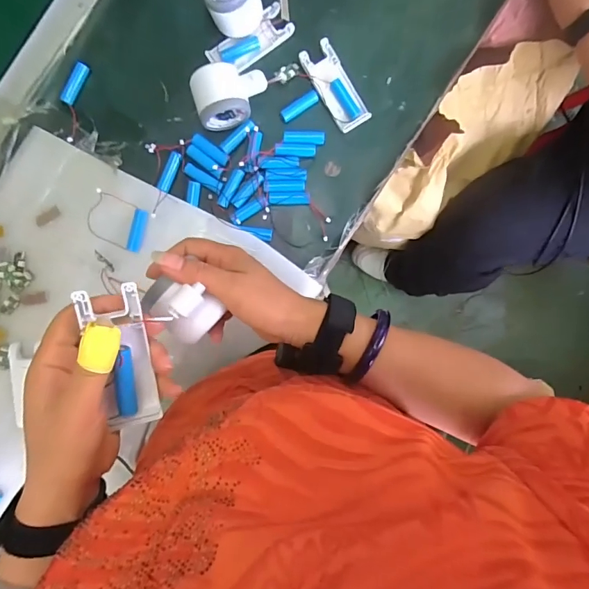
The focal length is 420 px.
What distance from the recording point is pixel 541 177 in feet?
2.241

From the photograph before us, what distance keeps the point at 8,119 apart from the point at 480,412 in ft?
1.924

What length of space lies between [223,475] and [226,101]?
40.2 cm

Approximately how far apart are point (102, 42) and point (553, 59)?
2.075 ft

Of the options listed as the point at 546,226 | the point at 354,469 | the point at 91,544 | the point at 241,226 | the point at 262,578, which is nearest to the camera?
the point at 262,578

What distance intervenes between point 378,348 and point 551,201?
1.731 ft

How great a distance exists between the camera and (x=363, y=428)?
22.7 cm

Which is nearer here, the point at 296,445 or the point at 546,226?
the point at 296,445

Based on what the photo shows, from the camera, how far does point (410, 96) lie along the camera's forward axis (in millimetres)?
512

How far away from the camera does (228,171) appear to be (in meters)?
0.503

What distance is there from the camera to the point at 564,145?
64.8cm

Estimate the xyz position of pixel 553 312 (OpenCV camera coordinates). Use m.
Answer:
(0.773, 0.053, 1.252)

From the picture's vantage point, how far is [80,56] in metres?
0.495

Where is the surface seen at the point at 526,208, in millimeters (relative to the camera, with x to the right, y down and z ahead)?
(392, -145, 708)

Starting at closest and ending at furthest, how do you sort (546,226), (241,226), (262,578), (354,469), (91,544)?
1. (262,578)
2. (354,469)
3. (91,544)
4. (241,226)
5. (546,226)

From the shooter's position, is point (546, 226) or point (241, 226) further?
point (546, 226)

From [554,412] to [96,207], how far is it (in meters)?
0.491

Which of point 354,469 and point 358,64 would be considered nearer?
point 354,469

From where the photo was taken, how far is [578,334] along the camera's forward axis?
1.234m

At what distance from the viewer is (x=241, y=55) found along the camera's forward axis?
0.505 m

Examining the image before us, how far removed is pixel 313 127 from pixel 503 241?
43.3 centimetres

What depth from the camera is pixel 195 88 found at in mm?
468

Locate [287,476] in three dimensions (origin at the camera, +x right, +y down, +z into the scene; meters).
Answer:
(-0.003, 0.095, 0.218)
